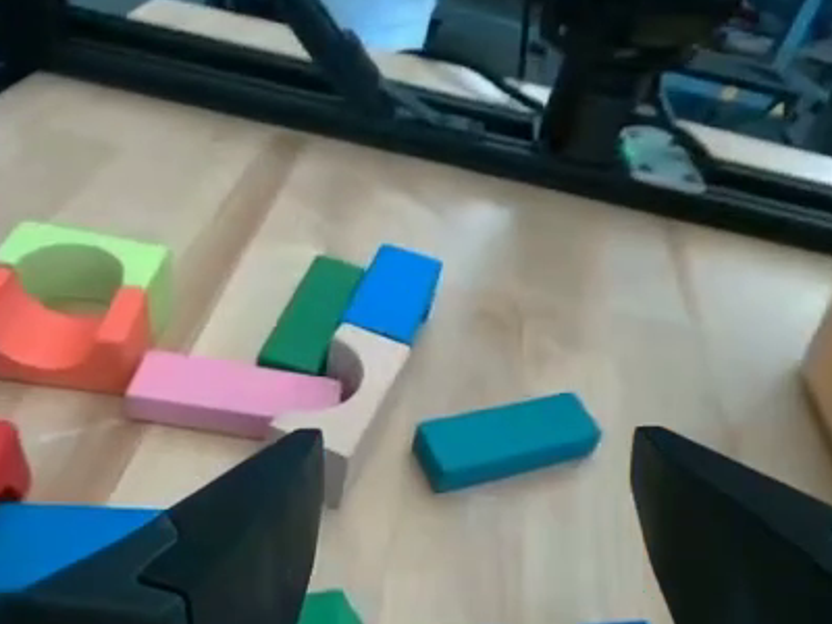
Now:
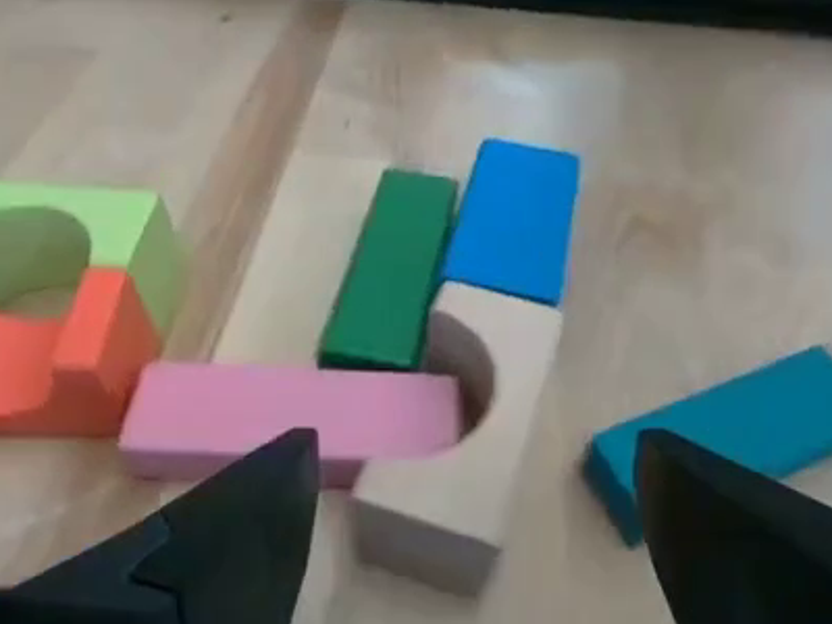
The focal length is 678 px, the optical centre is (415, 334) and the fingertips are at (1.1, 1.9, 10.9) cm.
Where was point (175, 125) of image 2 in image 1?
[175, 207]
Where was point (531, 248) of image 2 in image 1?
[398, 310]
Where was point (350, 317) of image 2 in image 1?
[281, 339]
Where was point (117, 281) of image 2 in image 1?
[139, 296]
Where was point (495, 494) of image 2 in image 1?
[349, 433]
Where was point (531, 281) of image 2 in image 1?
[395, 329]
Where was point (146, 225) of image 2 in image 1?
[159, 266]
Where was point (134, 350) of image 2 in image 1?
[141, 341]
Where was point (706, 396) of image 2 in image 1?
[493, 411]
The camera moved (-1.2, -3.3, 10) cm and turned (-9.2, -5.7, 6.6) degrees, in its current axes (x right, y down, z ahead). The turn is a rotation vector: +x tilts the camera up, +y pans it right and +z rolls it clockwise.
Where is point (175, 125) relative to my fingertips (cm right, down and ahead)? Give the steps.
In image 1: (175, 207)
Lens distortion: small
With the camera's turn undone = (175, 207) rotated by (9.2, 5.7, -6.6) degrees = (221, 121)
Parallax in x = 221 - 175 = 46 px
Pixels from centre = 221 - 415 = -194 px
Depth = (focal length * move right - pixels from centre * move ahead) / parallax = (678 * (-1.2) - (-194) * 10) / 46 = (-813.6 - (-1940)) / 46 = 1126.4 / 46 = 24.5 cm
Right of the camera = (x - centre x) * depth / focal length = (175 - 415) * 24.5 / 678 = -8.7 cm
Down from the camera = (y - centre y) * depth / focal length = (125 - 334) * 24.5 / 678 = -7.6 cm
Offset = (right, down, depth) - fingertips = (-8.7, -7.6, 24.5) - (1.1, 1.9, 10.9) = (-9.8, -9.5, 13.6) cm
Would closing now pinch that exact spot? no
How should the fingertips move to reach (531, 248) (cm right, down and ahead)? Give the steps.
In image 1: (398, 310)
Lens distortion: small
With the camera's turn undone = (398, 310) rotated by (9.2, 5.7, -6.6) degrees = (457, 198)
Parallax in x = 457 - 531 = -74 px
Pixels from centre = 457 - 415 = 42 px
Depth = (focal length * move right - pixels from centre * move ahead) / parallax = (678 * (-1.2) - 42 * 10) / (-74) = (-813.6 - 420) / (-74) = -1233.6 / (-74) = 16.7 cm
Right of the camera = (x - centre x) * depth / focal length = (531 - 415) * 16.7 / 678 = 2.9 cm
Down from the camera = (y - centre y) * depth / focal length = (248 - 334) * 16.7 / 678 = -2.1 cm
Offset = (right, down, depth) - fingertips = (2.9, -2.1, 16.7) - (1.1, 1.9, 10.9) = (1.8, -4.0, 5.8) cm
Would closing now pinch that exact spot? no
